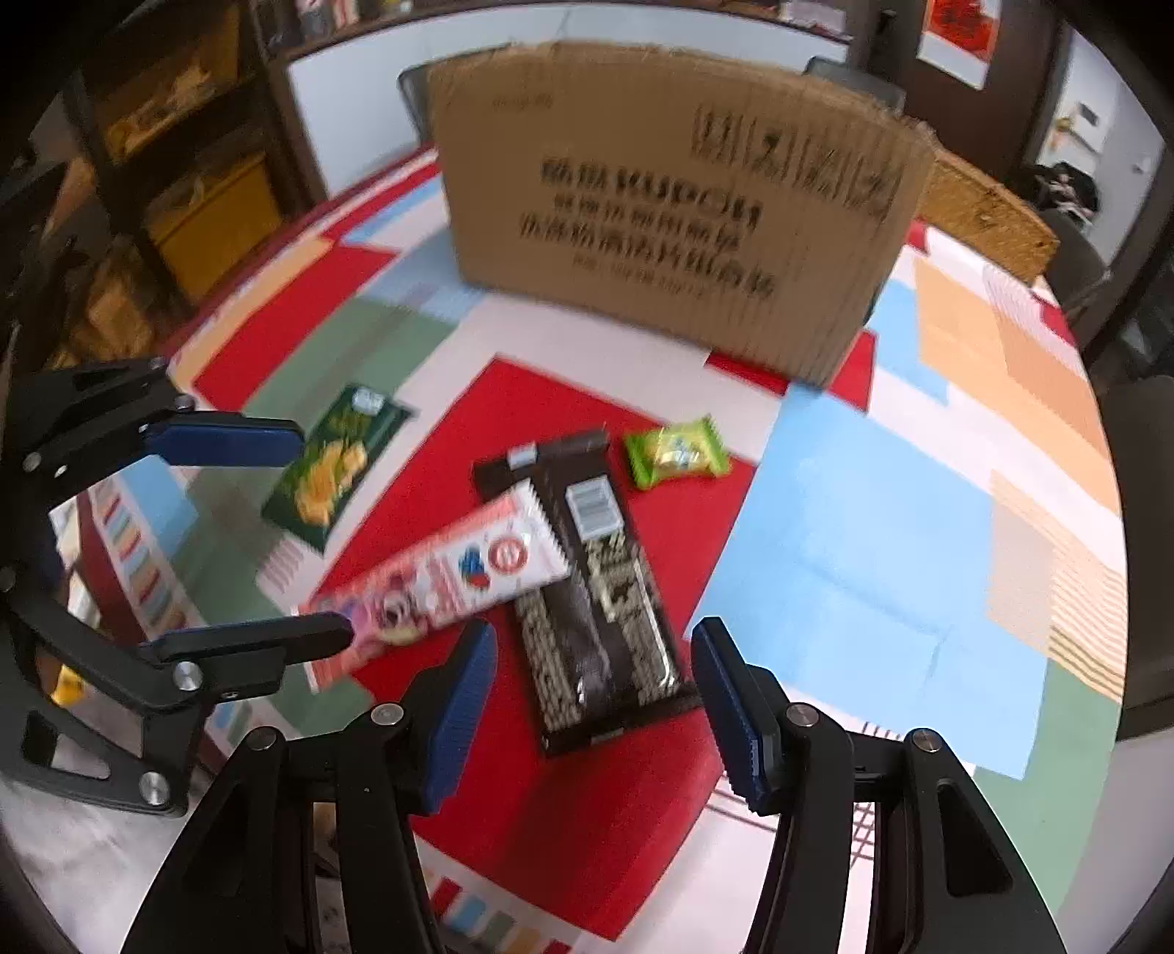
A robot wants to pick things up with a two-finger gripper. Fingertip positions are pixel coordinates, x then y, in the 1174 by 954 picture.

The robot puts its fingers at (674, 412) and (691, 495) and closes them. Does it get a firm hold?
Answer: Yes

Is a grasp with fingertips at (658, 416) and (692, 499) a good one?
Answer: Yes

